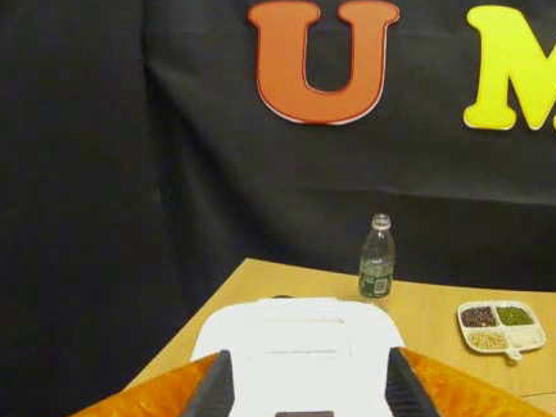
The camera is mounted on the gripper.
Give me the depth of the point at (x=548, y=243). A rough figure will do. The camera depth at the point at (x=548, y=243) is 0.75 m.
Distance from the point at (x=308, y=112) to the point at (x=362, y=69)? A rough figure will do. The straight-line distance between the point at (x=362, y=69) and the point at (x=308, y=112) is 0.15 m.
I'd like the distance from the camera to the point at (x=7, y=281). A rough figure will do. Along the camera's viewing axis, the point at (x=7, y=281) is 0.66 m out.
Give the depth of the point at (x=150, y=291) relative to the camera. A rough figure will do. By my estimate, the point at (x=150, y=291) is 0.96 m from the camera.
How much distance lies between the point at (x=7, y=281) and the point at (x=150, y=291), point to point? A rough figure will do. A string stretched from the point at (x=7, y=281) to the point at (x=150, y=291) would measure 0.37 m.
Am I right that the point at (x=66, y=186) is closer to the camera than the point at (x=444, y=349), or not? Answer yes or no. No.
